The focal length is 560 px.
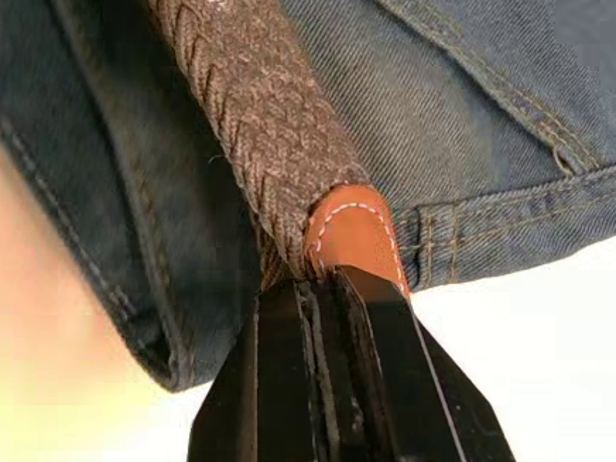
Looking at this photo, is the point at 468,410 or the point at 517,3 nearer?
the point at 468,410

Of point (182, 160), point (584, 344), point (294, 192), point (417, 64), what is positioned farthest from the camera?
point (584, 344)

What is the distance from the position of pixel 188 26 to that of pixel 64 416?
0.301 ft

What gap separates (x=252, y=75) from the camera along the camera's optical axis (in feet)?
0.316

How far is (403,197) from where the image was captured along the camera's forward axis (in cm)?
15.0

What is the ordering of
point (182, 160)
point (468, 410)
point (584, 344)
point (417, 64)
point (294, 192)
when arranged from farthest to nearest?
point (584, 344) > point (417, 64) > point (182, 160) > point (294, 192) > point (468, 410)

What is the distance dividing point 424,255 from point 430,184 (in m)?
0.019

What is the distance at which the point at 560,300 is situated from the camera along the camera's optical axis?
0.594 ft

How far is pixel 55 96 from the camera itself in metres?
0.111

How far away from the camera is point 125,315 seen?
11.6 centimetres

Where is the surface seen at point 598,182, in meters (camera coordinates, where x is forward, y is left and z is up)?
(0.178, -0.091, 0.015)

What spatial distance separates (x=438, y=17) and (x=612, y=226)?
0.090 metres

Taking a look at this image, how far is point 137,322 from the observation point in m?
0.117

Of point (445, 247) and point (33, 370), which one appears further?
point (445, 247)

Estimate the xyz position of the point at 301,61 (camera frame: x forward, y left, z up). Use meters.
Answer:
(0.104, 0.001, 0.031)

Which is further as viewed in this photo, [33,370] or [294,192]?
[33,370]

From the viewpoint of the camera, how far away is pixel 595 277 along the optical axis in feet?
0.610

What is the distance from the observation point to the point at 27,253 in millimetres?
121

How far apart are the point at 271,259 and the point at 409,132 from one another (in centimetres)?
6.8

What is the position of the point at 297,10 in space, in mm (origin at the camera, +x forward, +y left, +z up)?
(138, 3, 54)

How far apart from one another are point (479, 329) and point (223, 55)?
116 millimetres

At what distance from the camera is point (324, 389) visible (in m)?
0.065

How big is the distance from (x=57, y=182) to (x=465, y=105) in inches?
4.29
